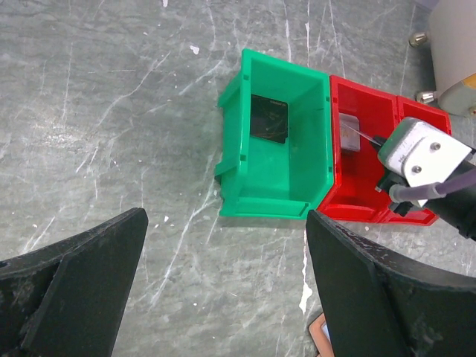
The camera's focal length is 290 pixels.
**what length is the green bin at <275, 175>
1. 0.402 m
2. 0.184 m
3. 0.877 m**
2. 0.184 m

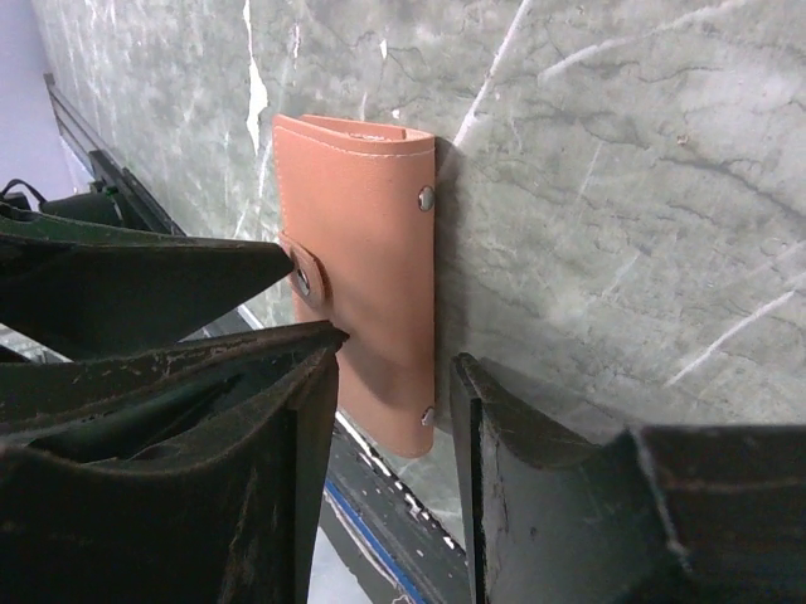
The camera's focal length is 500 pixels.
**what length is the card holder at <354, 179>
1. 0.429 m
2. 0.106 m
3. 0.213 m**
2. 0.106 m

